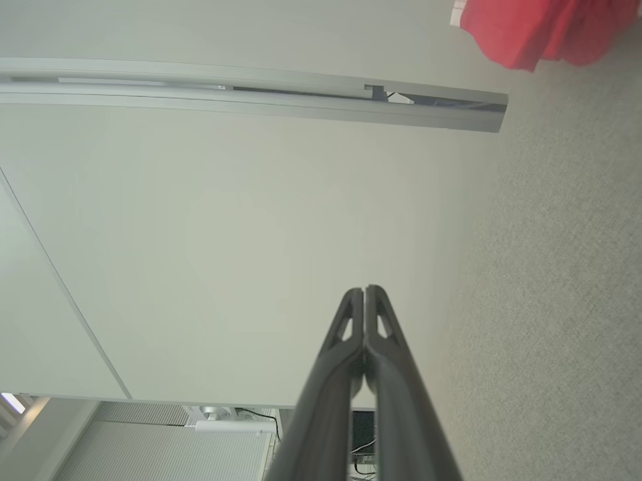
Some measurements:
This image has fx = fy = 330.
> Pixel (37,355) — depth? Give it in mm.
1063 millimetres.
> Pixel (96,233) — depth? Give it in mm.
820 millimetres.
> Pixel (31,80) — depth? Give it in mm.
606 millimetres.
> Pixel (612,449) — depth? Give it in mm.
141 millimetres.
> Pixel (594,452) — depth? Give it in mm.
153 millimetres.
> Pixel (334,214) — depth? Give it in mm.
734 millimetres.
